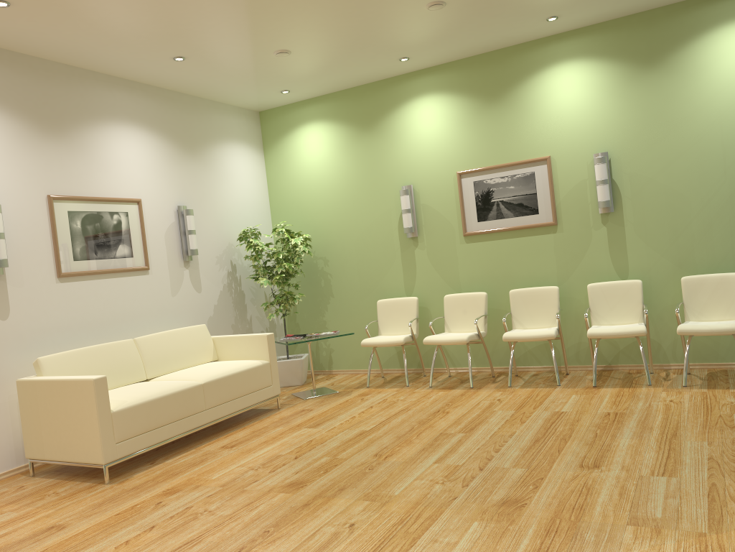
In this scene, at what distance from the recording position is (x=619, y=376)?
597 cm

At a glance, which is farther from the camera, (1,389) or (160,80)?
(160,80)

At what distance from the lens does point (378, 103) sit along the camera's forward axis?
7249 mm

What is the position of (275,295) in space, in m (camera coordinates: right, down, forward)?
(-1.08, 0.23, 7.42)

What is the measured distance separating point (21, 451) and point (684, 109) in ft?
20.8

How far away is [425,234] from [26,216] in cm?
392

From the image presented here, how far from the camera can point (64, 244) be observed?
17.9 feet

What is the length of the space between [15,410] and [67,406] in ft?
2.46

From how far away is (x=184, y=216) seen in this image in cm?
660

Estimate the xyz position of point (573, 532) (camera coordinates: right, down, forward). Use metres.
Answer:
(0.94, 1.17, 2.91)

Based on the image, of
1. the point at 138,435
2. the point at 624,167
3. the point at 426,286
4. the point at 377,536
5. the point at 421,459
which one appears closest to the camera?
the point at 377,536

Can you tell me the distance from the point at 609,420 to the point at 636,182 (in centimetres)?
254

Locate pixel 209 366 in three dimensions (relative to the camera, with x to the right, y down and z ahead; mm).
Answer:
(-1474, 839, 5930)

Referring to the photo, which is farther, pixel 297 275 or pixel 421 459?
pixel 297 275

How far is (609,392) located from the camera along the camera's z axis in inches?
212

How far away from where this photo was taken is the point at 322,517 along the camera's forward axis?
134 inches

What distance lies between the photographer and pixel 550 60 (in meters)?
6.33

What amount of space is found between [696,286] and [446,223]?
254 cm

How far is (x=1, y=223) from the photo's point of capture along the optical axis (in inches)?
190

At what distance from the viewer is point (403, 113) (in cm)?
711

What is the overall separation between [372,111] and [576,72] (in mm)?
2258

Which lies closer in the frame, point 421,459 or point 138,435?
point 421,459

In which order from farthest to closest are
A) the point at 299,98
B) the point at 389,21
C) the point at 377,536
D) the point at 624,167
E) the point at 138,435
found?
the point at 299,98 → the point at 624,167 → the point at 389,21 → the point at 138,435 → the point at 377,536
